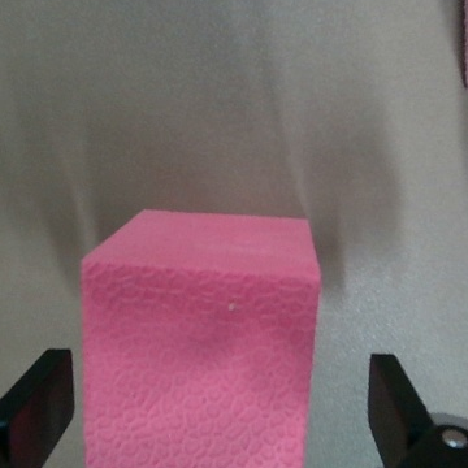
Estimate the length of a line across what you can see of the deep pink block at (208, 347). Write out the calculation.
Actual span ≈ 5.7 cm
Opposite edges: (84, 338), (312, 355)
Span in pixels = √((312 - 84)² + (355 - 338)²) = 229 px
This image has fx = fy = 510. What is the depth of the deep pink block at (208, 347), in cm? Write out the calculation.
Depth = focal length · actual span / span in pixels = 510 · 5.7 / 229 = 12.7 cm
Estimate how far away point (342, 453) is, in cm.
19.6
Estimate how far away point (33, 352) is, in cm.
19.3
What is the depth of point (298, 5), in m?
0.17
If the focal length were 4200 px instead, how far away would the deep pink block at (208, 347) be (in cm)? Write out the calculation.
Depth = focal length · actual span / span in pixels = 4200 · 5.7 / 229 = 104.5 cm
